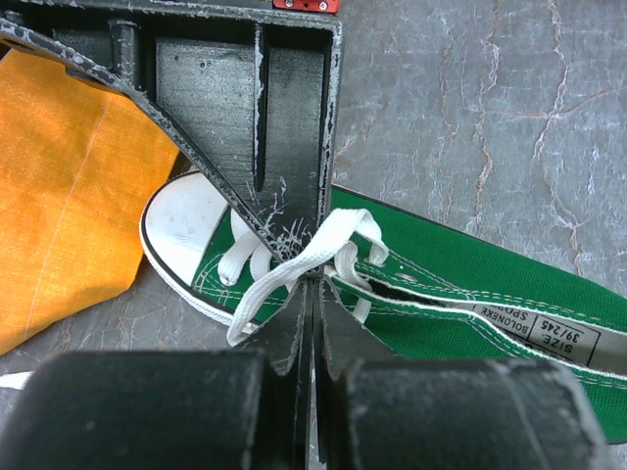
depth check: pixel x=456, y=334 beyond pixel x=602, y=254? Write 1 for yes and 0 for no.
=> 0
depth check: pixel x=613, y=345 beyond pixel x=579, y=26? Write 1 for yes and 0 for no.
=> 0
depth check: pixel x=450, y=150 beyond pixel x=257, y=185? Write 1 for yes and 0 for no.
=> 1
